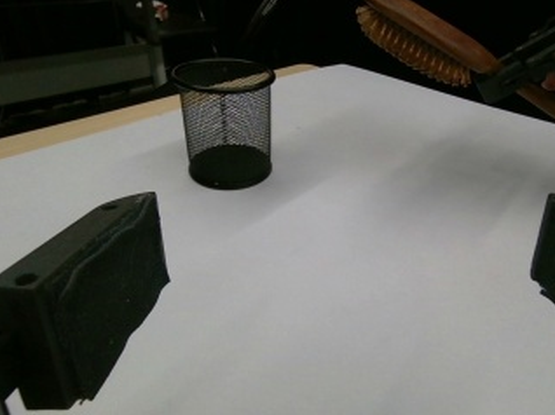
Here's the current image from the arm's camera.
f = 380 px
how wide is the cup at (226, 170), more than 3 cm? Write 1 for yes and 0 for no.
1
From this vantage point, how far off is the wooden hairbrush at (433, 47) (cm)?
Roughly 33.5 cm.
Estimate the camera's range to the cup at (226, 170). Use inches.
Roughly 13.7 in.
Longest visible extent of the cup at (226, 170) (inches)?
Roughly 5.0 in.
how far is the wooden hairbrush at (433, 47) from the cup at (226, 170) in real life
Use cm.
Roughly 21.7 cm.
